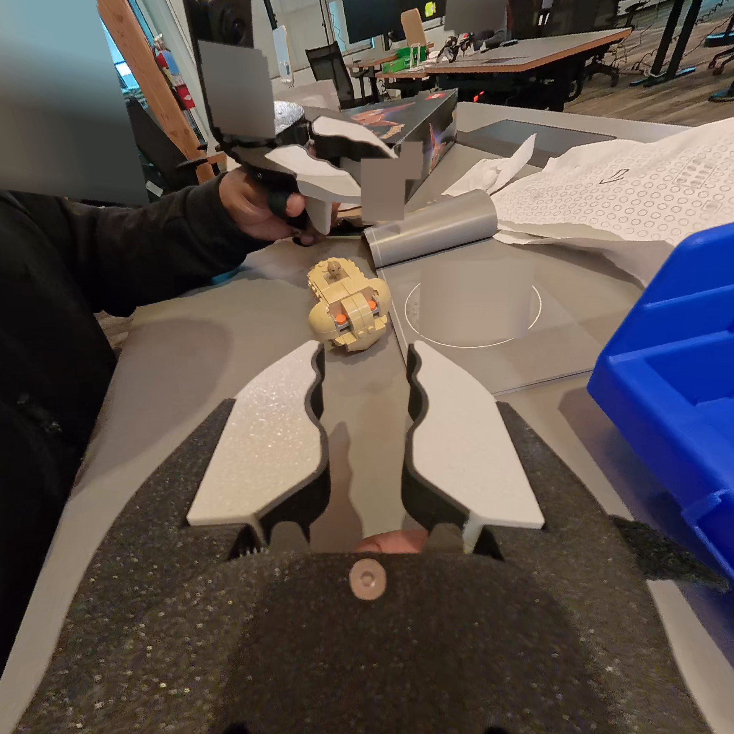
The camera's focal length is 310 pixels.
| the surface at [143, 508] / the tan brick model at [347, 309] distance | 6.5 inches |
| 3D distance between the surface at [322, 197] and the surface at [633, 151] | 12.1 inches |
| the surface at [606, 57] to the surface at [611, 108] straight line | 71.1 inches |
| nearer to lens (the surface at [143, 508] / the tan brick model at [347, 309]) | the surface at [143, 508] |
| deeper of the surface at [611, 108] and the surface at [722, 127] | the surface at [611, 108] |
